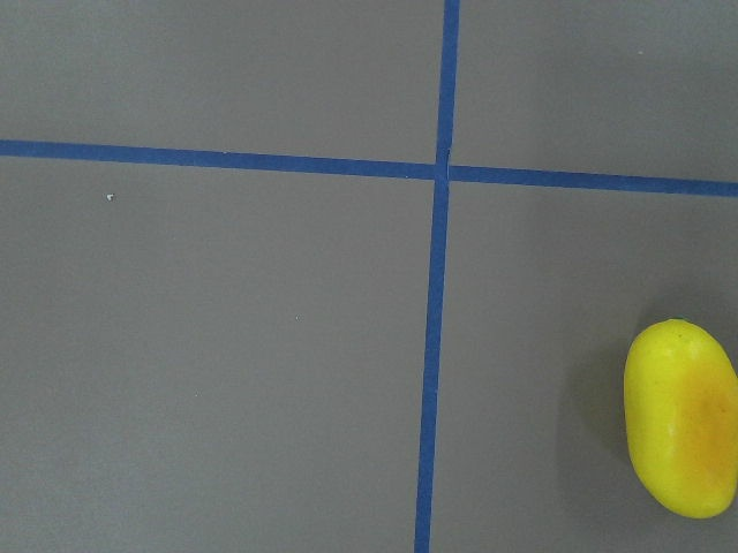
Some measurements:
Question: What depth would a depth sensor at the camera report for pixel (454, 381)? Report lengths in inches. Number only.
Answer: 14.0

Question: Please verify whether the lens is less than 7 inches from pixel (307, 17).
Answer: No

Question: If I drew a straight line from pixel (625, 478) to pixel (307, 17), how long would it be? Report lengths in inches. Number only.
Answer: 14.5

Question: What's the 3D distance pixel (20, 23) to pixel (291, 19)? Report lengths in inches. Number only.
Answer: 6.7

